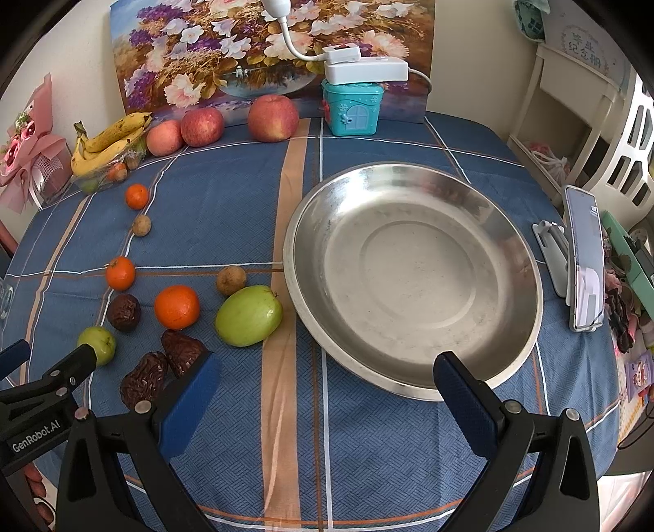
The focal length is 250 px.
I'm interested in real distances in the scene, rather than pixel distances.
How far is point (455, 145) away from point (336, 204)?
27.3 centimetres

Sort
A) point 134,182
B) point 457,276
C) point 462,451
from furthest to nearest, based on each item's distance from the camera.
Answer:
point 134,182
point 457,276
point 462,451

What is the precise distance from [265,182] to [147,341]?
0.685 feet

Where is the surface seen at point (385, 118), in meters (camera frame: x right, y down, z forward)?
(0.105, -0.286, 0.367)

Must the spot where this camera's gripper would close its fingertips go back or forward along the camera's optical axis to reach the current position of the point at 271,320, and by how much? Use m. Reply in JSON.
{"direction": "forward", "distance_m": 0.040}

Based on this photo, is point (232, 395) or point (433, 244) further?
point (433, 244)

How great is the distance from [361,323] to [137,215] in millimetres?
315

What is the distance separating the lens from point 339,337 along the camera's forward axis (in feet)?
0.55

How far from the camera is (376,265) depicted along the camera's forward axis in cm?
21.6

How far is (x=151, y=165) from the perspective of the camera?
0.32m

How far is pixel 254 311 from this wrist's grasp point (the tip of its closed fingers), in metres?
0.06

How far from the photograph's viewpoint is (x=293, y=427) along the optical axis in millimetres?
150

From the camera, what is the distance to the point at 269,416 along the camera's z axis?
0.503ft

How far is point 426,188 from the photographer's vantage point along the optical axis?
0.810ft

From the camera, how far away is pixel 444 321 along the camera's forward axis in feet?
0.62

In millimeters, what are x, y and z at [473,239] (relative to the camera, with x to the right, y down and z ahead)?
(155, -44, 230)

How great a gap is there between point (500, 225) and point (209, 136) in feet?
1.38

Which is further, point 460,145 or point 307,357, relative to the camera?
point 460,145

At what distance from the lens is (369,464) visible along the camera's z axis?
0.14 m

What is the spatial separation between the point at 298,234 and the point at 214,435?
16.8cm

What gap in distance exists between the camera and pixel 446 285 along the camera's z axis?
20.5cm

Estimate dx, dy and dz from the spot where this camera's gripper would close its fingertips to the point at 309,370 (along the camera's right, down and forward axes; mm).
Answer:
(-13, 27, 42)

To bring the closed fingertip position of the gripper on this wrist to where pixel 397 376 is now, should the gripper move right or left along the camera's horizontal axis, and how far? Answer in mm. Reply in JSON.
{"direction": "right", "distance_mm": 44}

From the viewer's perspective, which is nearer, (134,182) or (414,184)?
(414,184)

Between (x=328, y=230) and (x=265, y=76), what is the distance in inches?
12.59

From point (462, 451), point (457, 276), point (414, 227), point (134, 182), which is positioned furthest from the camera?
point (134, 182)

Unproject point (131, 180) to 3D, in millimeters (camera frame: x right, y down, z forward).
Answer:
(-330, -170, 305)
